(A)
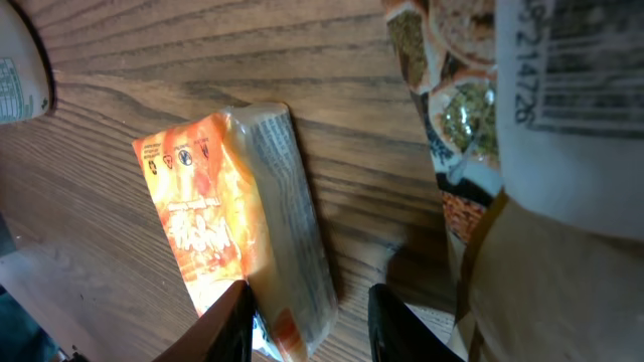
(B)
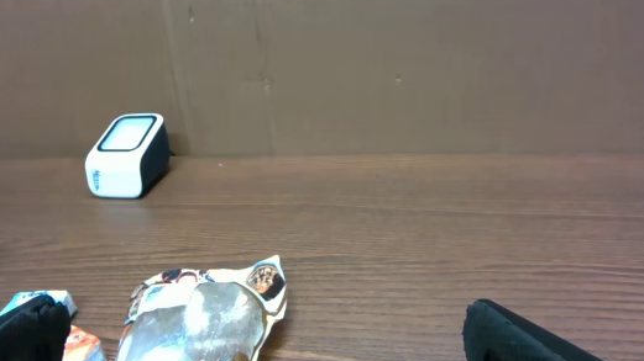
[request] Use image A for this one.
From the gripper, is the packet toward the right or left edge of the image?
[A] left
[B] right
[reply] A
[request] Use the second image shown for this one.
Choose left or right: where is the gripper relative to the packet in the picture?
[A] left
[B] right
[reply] B
